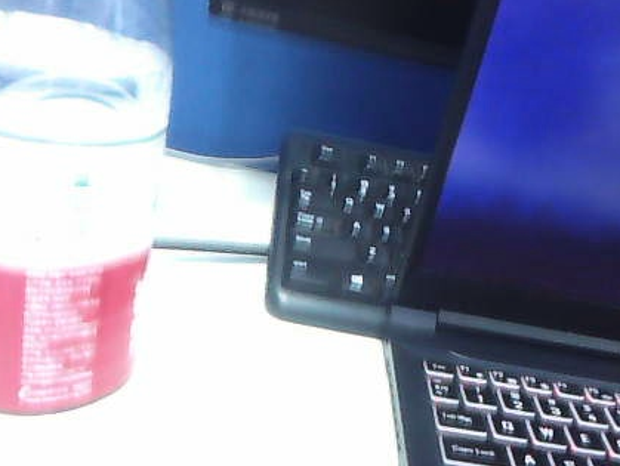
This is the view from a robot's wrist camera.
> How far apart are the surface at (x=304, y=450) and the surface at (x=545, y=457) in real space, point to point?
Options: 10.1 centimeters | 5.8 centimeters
10.1 centimeters
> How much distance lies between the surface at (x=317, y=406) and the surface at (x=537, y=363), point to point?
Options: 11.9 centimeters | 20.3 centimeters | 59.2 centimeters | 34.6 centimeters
11.9 centimeters
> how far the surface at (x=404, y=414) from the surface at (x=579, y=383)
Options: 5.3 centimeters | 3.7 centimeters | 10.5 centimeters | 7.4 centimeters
10.5 centimeters
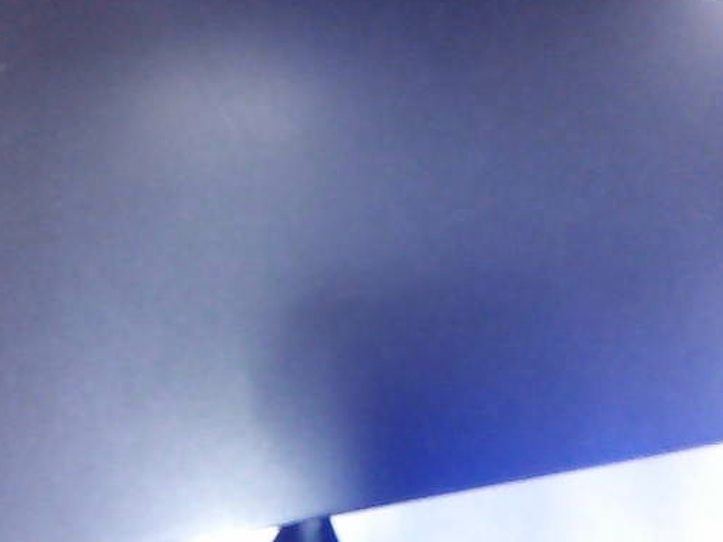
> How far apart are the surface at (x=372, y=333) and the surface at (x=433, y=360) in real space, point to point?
1.1 centimeters.
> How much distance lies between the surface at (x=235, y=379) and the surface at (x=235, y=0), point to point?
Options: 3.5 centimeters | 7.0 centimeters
7.0 centimeters
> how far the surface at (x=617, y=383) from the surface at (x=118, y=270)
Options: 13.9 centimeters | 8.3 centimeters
8.3 centimeters
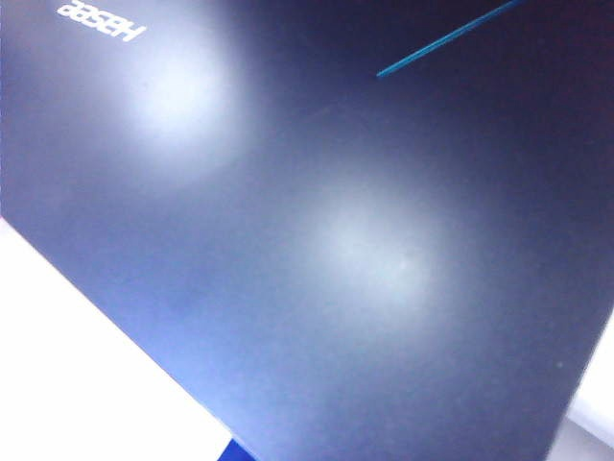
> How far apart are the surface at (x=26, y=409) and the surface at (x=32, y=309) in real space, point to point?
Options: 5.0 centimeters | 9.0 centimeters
5.0 centimeters
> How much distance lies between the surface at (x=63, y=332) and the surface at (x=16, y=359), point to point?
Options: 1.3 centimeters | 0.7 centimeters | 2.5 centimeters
2.5 centimeters
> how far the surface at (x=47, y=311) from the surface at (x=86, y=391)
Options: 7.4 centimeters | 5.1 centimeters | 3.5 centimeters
5.1 centimeters
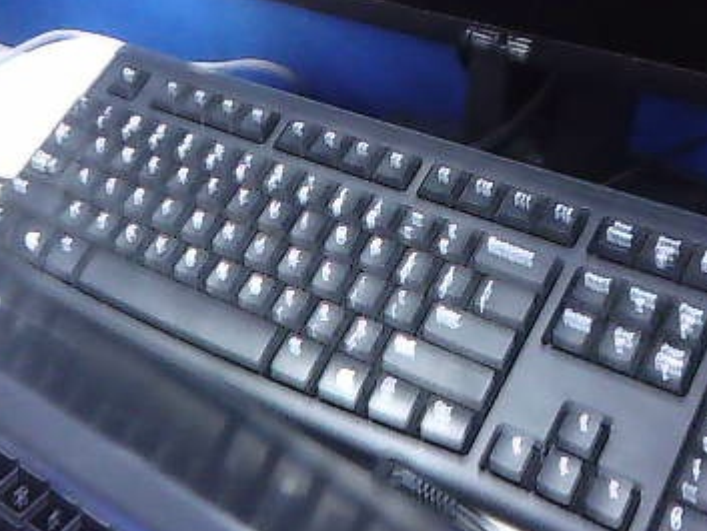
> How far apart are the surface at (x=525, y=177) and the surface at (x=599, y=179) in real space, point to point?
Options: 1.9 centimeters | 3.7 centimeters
3.7 centimeters
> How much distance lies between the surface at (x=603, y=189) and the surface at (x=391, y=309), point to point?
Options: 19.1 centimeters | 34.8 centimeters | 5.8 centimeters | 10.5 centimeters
10.5 centimeters
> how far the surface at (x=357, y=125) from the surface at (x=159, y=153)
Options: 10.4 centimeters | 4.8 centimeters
10.4 centimeters
